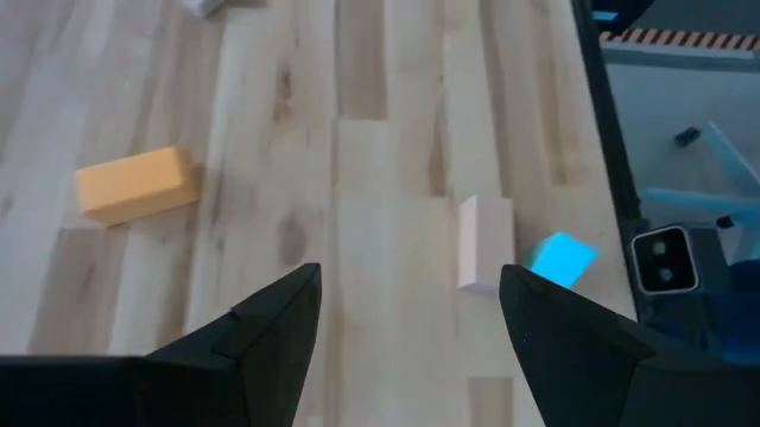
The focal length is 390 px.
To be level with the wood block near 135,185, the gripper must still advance 13.1 cm.
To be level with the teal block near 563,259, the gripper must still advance 13.2 cm.
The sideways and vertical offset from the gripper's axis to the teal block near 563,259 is 10.9 cm right and 5.7 cm down.
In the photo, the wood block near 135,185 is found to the left of the gripper.
